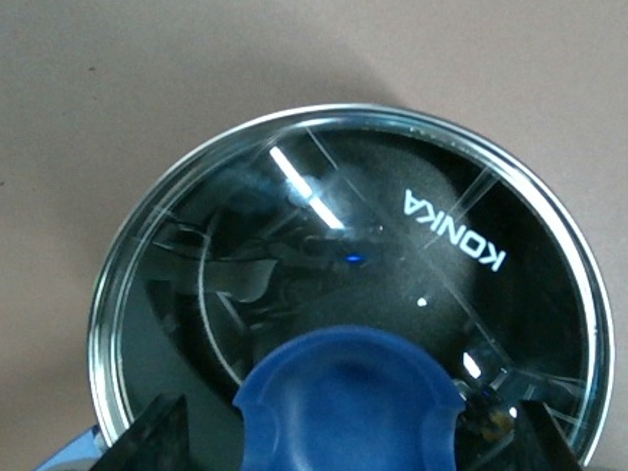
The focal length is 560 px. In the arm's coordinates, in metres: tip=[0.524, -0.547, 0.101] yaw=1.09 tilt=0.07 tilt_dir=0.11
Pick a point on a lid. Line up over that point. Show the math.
Lid: at (322, 217)
Where the gripper would land: (352, 431)
Offset right in the image ≈ -0.012 m
Offset up in the image ≈ 0.053 m
Image right, in the arm's axes = (cos(yaw), sin(yaw)) = (cos(1.09), sin(1.09)) = (0.462, 0.887)
Image up, in the arm's axes = (-sin(yaw), cos(yaw)) = (-0.887, 0.462)
Move = offset right × image right + offset up × image up = -0.012 × (0.462, 0.887) + 0.053 × (-0.887, 0.462) = (-0.053, 0.014) m
Goal = tip + move = (0.524, -0.547) + (-0.053, 0.014) = (0.471, -0.533) m
Length of the move = √((-0.053)² + 0.014²) = 0.055 m
Lined up to begin with (within 0.02 m)? 0.055 ≥ 0.02, so no
